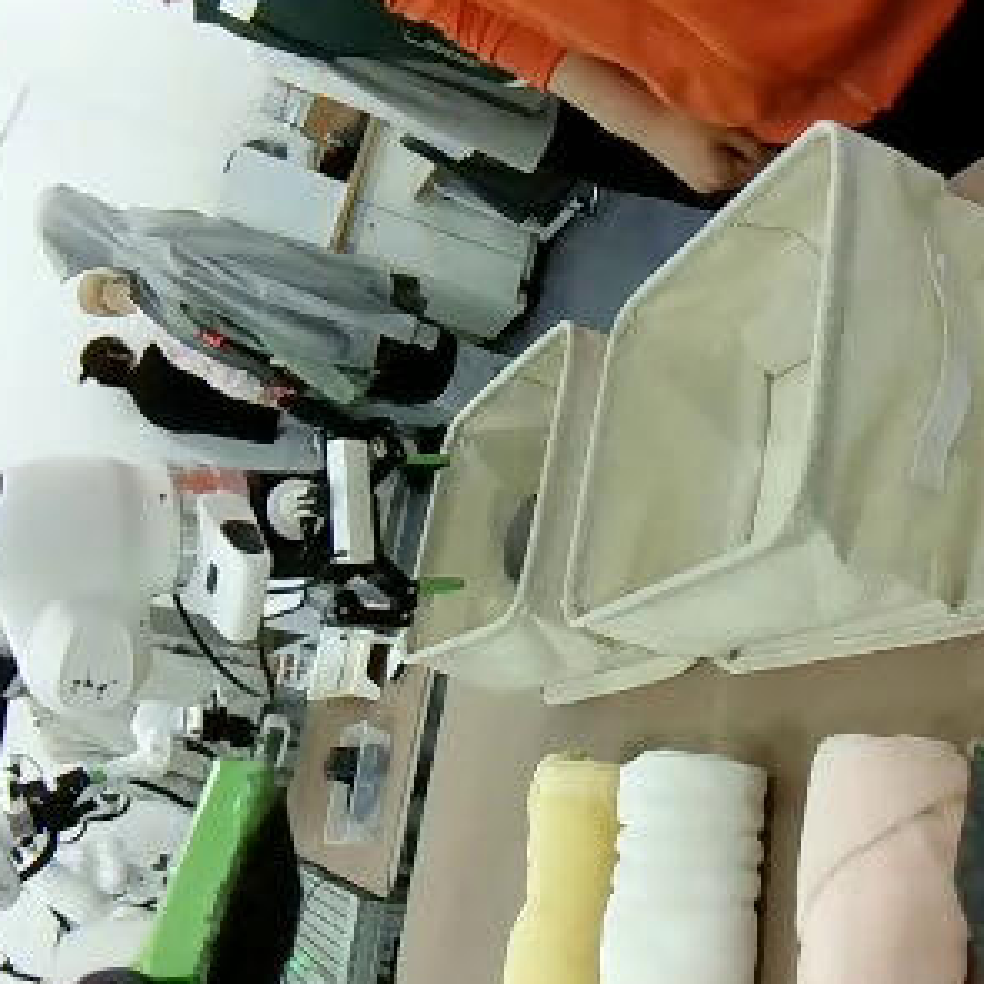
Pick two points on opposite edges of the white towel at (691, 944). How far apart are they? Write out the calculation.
True span ≈ 8.1 cm
Endpoints: (605, 934), (754, 952)
Span in pixels = √((754 − 605)² + (952 − 934)²) = 150 px
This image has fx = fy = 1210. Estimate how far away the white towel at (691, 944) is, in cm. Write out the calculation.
Depth = focal length × true span / span in pixels = 1210 × 8.1 / 150 = 65.3 cm
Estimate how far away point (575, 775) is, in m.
0.79
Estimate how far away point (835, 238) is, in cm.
53.2
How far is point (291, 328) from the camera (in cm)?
265.7
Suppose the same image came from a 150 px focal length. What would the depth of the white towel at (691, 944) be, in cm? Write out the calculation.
Depth = focal length × true span / span in pixels = 150 × 8.1 / 150 = 8.1 cm
